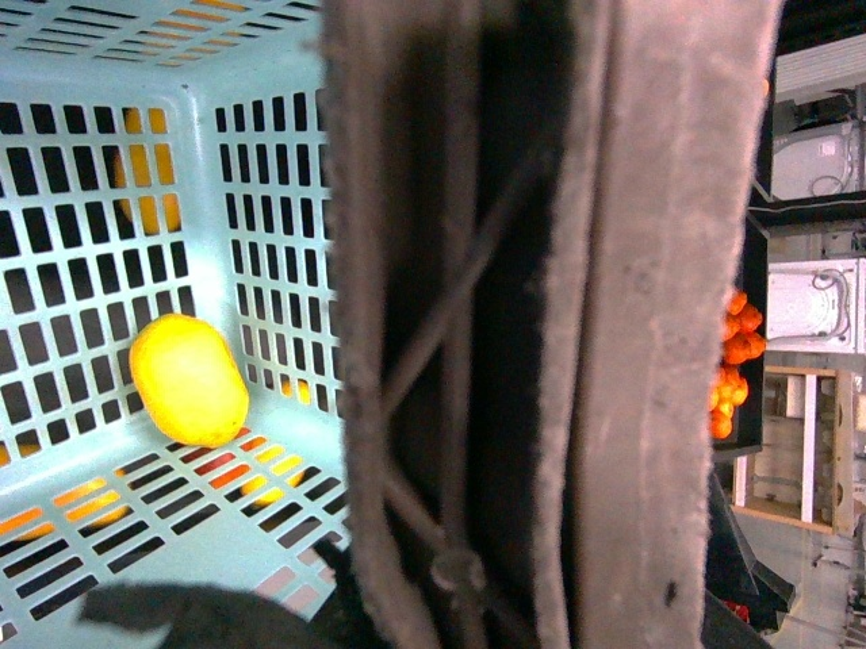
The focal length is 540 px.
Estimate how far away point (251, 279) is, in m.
0.32
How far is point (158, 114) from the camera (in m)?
0.28
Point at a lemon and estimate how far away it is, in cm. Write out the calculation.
Location: (191, 380)
Edges: (159, 318), (219, 445)
Size in the image = √((219 − 159)² + (445 − 318)²) = 140 px
Physical size ≈ 8.0 cm
Depth = focal length × physical size / size in the image = 540 × 8.0 / 140 = 30.9 cm
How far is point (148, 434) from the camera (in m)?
0.32
